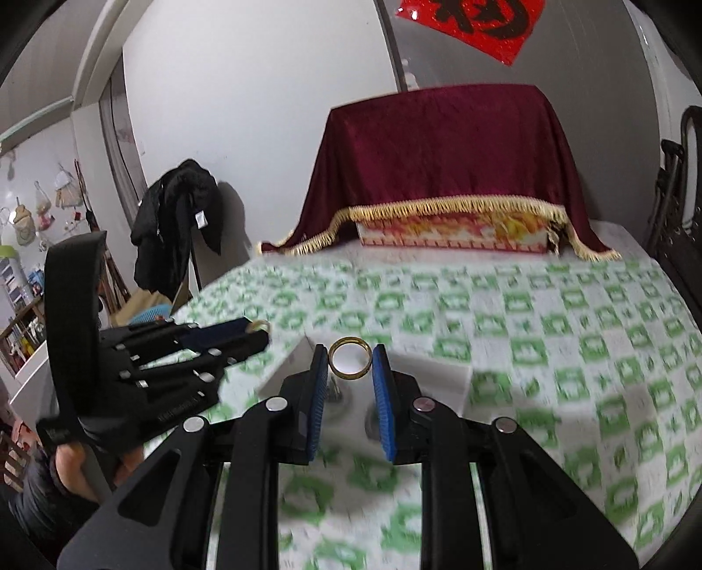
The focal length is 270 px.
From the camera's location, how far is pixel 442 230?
0.49 m

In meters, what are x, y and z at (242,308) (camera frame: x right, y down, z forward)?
(-0.192, 0.040, 0.461)

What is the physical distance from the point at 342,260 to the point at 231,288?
0.25m

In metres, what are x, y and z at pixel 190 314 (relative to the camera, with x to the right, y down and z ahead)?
(-0.326, 0.057, 0.485)

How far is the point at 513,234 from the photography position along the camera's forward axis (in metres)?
0.42

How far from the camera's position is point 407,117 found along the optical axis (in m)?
0.39

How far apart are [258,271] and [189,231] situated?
564 millimetres

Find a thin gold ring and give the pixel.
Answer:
(350, 362)

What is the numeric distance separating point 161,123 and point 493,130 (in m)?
1.54

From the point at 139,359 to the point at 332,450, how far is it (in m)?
0.18

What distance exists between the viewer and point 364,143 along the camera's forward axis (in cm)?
45.4

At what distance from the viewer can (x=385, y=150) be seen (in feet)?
1.46

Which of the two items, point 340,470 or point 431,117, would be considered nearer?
point 340,470

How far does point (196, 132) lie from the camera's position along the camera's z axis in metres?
0.92

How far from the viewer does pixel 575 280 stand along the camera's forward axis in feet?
1.01

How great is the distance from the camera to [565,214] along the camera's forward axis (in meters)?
0.32

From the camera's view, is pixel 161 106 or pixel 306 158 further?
pixel 161 106

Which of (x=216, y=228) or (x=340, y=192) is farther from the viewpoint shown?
(x=216, y=228)

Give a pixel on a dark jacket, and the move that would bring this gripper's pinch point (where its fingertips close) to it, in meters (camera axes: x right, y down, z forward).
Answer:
(176, 219), offset (-0.678, -0.299, 0.750)
